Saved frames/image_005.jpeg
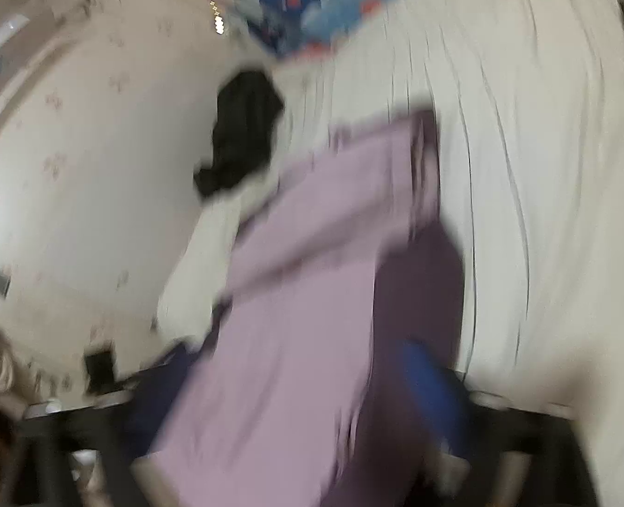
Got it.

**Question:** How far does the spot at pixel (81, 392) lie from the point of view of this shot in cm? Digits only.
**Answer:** 76.4

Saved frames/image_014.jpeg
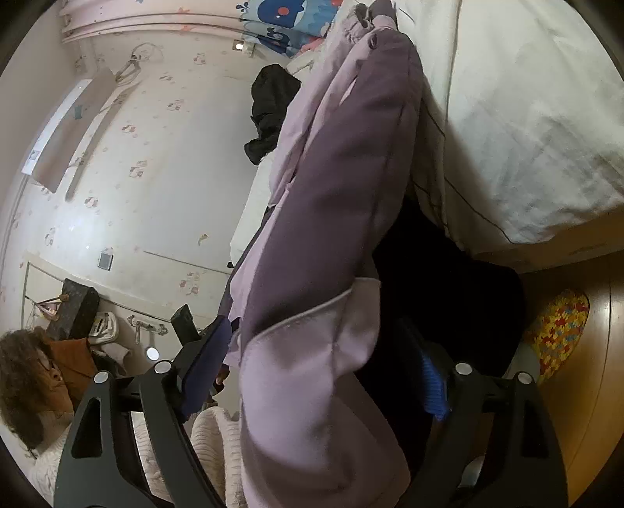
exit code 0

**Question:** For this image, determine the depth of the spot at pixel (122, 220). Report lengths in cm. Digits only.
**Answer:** 103.1

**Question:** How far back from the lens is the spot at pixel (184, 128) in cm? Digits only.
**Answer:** 122.0

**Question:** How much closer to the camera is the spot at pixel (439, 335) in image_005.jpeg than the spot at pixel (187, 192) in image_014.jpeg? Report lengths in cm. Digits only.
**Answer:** 92.9

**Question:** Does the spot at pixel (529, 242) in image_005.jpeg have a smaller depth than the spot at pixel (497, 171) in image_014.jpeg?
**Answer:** no

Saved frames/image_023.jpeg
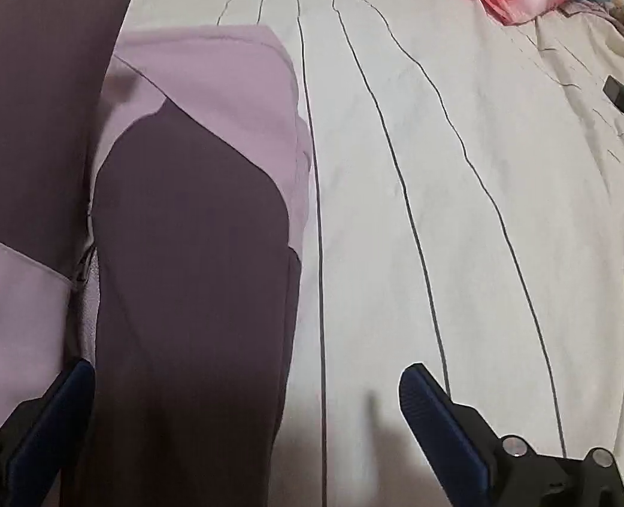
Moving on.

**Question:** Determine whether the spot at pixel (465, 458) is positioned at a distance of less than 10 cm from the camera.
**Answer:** yes

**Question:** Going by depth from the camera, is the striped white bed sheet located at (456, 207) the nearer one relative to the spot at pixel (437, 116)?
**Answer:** yes

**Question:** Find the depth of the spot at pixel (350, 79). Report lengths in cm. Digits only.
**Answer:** 30.5

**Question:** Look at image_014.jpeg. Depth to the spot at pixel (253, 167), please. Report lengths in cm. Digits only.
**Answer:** 131.0

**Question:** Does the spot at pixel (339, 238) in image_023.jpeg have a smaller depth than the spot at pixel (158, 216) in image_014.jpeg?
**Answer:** yes

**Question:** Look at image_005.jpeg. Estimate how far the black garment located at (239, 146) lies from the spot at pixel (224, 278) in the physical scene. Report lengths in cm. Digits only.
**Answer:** 45.2

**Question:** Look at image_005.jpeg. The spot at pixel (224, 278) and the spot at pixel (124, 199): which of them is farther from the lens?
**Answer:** spot at pixel (124, 199)

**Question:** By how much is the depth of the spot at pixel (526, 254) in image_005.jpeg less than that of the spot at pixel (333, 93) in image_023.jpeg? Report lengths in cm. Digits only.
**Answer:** 7.7

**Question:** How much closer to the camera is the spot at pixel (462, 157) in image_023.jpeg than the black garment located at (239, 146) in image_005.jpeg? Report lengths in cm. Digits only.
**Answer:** 64.8

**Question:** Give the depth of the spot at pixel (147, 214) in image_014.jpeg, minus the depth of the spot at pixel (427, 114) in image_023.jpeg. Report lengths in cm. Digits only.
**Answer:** 81.6

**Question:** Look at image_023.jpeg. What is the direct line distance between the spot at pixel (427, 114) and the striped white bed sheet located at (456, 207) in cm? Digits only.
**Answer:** 9.6

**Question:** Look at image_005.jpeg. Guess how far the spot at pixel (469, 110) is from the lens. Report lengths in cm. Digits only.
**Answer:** 33.3

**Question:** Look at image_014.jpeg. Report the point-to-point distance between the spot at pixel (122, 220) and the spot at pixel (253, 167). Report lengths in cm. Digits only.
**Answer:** 83.1

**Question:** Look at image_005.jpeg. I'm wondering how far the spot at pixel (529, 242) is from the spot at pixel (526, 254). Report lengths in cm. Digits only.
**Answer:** 1.2

